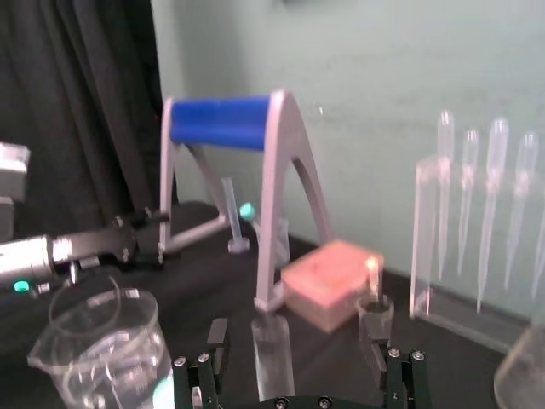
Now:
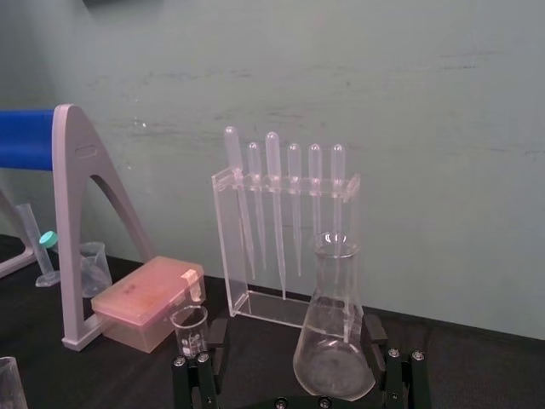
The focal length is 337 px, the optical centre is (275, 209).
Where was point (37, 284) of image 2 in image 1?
[229, 247]
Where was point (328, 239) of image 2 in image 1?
out of view
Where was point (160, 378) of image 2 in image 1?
[340, 359]
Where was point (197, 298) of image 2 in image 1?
[375, 288]
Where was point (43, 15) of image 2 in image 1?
[246, 12]
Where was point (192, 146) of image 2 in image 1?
[369, 131]
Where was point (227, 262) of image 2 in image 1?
[417, 257]
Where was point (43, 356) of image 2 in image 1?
[239, 311]
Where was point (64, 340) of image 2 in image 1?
[255, 299]
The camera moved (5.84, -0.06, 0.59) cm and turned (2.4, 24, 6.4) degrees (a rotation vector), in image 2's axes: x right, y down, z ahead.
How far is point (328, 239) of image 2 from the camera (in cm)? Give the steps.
Same point in image 1: out of view, so can't triangulate
Depth by eye ≈ 30.1 cm
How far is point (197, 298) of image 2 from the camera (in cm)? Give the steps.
Same point in image 1: (375, 288)
Lens distortion: small
Without the rotation = (375, 288) rotated by (-2.4, -24, -6.4) degrees = (240, 296)
Shift in x = 240 - 197 = 43 px
Pixels from centre = 240 - 275 = -35 px
Depth = (focal length * move right - pixels from centre * move ahead) / shift = (337 * 5.84 - (-35) * 0.59) / 43 = (1968.08 - (-20.65)) / 43 = 1988.73 / 43 = 46.2 cm
